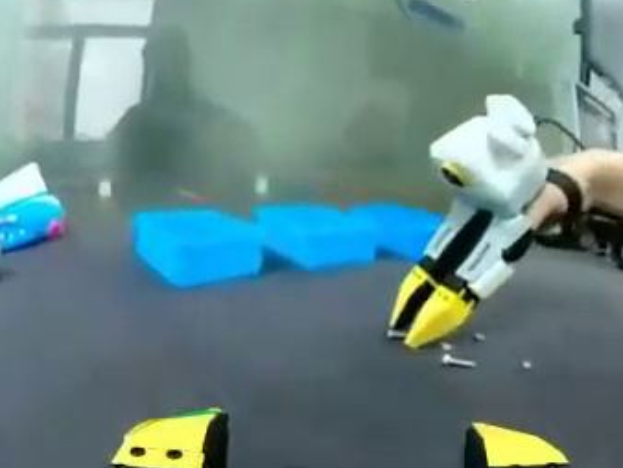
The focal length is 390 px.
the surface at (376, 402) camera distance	23.2 cm
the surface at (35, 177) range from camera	48.5 cm
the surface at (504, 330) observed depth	33.5 cm
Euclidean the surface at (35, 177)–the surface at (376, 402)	56.5 cm
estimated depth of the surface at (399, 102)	82.5 cm
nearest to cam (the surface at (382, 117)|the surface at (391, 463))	the surface at (391, 463)
